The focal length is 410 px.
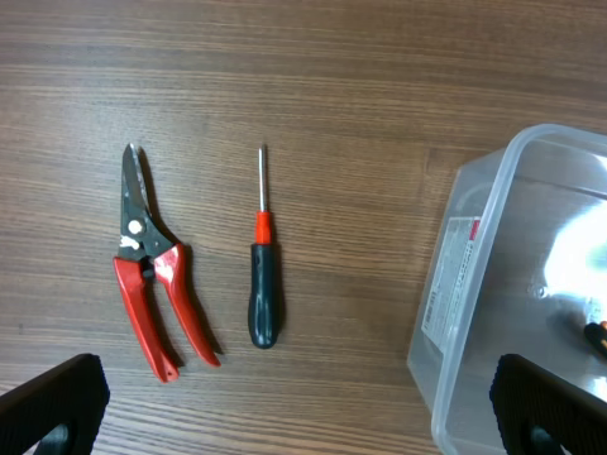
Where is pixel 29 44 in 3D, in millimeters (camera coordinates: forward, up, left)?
(296, 133, 199)

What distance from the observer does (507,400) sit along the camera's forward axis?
9.0cm

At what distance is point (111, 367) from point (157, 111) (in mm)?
196

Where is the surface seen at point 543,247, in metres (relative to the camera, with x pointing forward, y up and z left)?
(0.308, -0.015, -0.181)

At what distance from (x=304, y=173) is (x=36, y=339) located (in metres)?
0.239

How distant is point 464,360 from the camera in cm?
31.3

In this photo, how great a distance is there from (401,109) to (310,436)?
0.846 feet

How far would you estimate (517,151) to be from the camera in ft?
0.669

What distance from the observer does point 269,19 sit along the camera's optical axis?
0.296m

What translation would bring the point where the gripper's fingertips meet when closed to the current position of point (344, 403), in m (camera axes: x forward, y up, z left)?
(0.219, -0.102, -0.033)

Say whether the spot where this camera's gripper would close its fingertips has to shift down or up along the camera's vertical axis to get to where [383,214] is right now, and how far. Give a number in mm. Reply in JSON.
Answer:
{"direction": "up", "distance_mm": 44}

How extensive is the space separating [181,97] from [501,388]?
10.98 inches

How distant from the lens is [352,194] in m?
0.304

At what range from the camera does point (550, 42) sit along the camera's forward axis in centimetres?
29.8

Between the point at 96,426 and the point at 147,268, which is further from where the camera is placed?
the point at 147,268

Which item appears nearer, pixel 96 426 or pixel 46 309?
pixel 96 426

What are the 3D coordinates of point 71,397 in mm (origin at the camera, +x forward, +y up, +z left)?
(82, -34, 47)

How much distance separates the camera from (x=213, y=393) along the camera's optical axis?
313 millimetres

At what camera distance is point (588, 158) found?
0.303m

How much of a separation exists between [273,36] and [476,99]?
0.155 m

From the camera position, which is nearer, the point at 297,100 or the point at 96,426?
the point at 96,426

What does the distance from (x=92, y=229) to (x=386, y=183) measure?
0.221 meters

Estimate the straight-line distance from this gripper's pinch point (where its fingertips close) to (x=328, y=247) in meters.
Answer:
0.213

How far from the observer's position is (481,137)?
0.302 meters

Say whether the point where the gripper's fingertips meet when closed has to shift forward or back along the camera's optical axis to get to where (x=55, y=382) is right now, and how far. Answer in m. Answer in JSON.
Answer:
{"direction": "back", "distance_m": 0.018}
